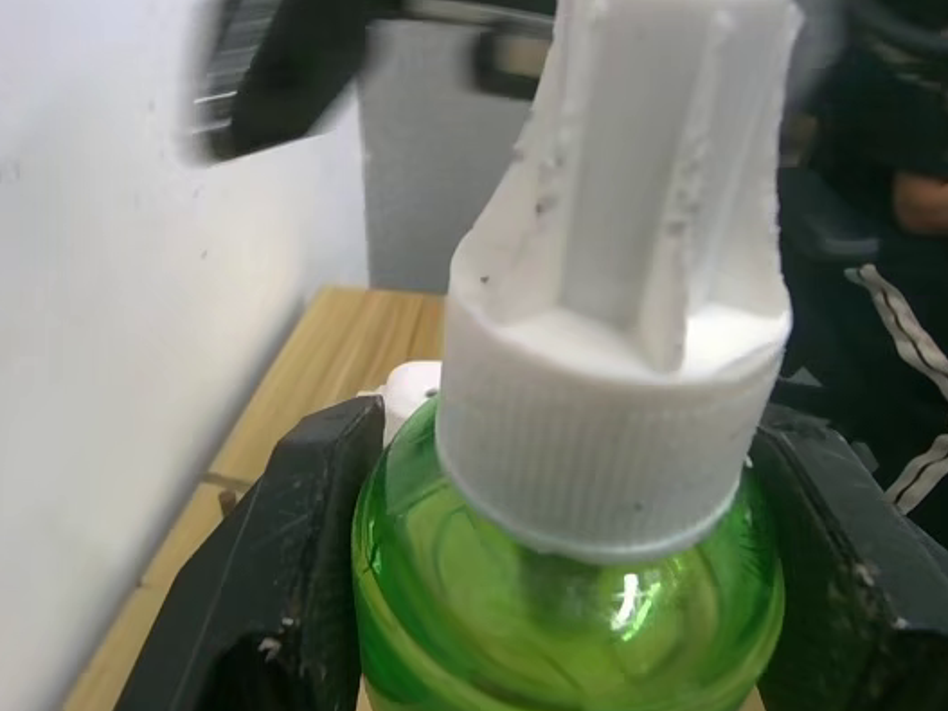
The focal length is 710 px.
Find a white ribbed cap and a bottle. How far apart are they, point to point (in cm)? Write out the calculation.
White ribbed cap: pixel (617, 315), depth: about 5.6 cm
Bottle: pixel (565, 567), depth: about 6.2 cm
Difference across the image: about 2.2 cm
Depth difference = 6.2 - 5.6 = 0.6 cm
Total distance = sqrt(difference across the image^2 + depth difference^2) = sqrt(2.2^2 + 0.6^2) = 2.3 cm
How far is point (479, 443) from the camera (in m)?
0.060
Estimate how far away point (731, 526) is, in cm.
6.8
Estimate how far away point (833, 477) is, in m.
0.069
